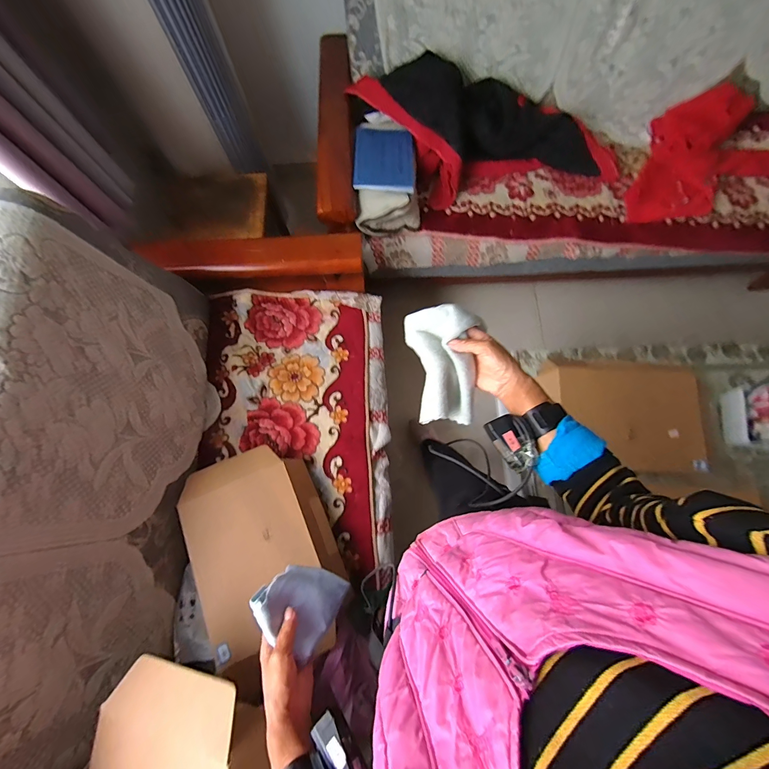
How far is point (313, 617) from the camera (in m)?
0.519
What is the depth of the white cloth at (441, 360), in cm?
53.3
